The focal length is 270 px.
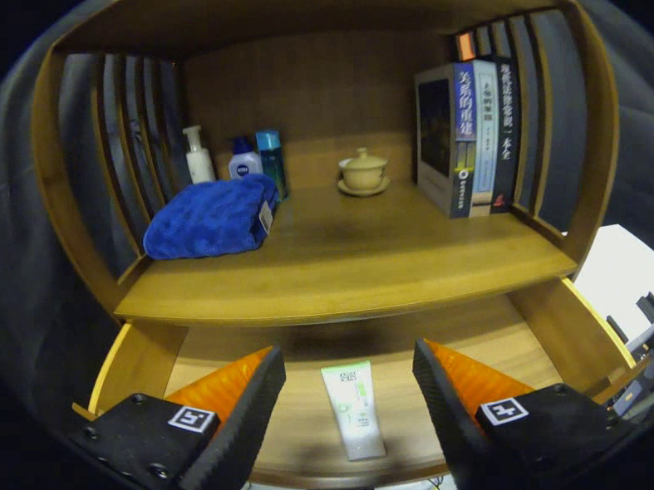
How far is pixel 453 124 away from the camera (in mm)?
305

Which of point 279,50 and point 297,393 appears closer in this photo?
point 297,393

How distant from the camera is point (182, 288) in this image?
29.0 cm

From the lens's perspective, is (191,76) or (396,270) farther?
(191,76)

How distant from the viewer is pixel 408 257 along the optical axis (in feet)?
0.991

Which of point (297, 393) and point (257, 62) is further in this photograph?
point (257, 62)

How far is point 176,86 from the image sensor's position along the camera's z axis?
0.400 meters

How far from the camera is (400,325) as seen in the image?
0.344 meters

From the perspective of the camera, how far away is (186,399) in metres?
0.083

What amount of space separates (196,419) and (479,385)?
10.7cm

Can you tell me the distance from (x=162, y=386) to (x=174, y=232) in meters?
0.244

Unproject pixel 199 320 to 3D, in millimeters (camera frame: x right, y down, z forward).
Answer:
(-130, 88, 245)

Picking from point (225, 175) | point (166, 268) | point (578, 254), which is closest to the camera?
point (578, 254)

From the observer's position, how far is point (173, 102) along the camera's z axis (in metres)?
0.404

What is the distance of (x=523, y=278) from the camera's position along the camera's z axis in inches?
9.15

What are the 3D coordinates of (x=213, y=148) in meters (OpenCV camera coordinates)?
(-0.243, -0.230, 0.505)

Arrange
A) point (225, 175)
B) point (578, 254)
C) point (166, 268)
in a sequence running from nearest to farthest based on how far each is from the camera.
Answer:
point (578, 254), point (166, 268), point (225, 175)

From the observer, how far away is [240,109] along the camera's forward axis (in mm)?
465

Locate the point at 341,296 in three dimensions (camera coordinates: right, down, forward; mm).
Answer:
(14, 57, 258)

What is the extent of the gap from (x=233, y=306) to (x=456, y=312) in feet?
0.965

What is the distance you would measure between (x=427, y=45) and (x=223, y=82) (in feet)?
1.403

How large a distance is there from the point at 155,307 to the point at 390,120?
536 mm

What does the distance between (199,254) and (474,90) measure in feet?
1.445
